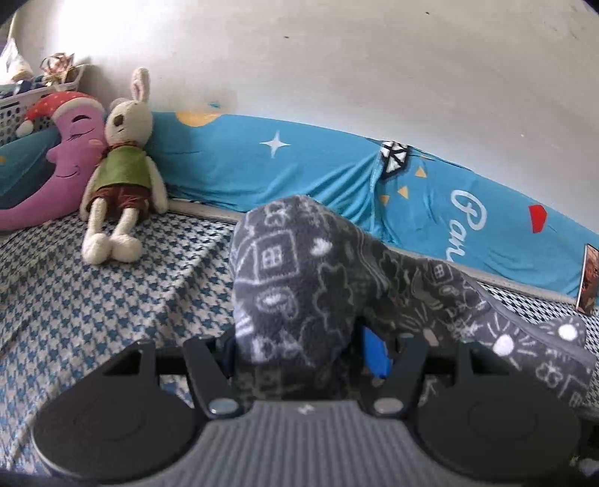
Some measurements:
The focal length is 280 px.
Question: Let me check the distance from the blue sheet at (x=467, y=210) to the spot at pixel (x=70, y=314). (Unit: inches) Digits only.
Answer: 24.4

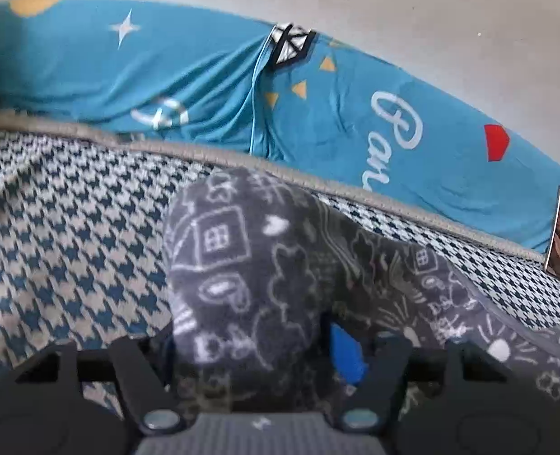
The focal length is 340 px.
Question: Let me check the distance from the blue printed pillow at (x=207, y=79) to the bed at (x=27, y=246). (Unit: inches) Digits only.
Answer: 10.4

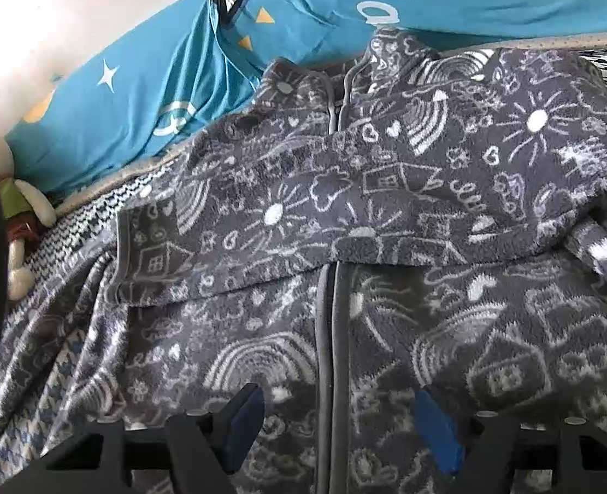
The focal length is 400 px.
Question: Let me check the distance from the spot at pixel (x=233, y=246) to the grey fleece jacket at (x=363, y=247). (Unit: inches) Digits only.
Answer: 3.9

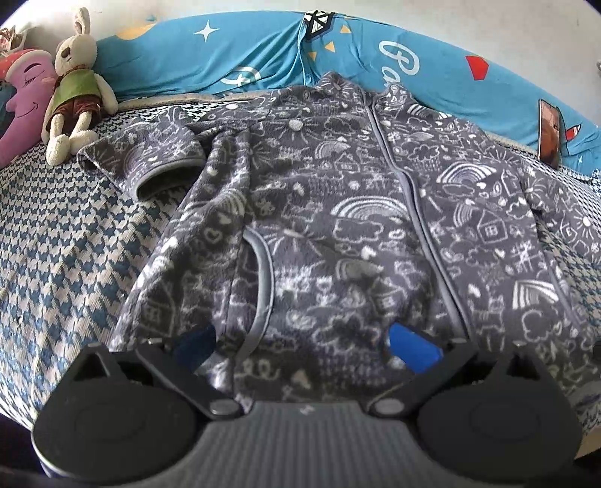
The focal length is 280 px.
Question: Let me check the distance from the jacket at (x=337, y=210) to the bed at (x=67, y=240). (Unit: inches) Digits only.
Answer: 10.1

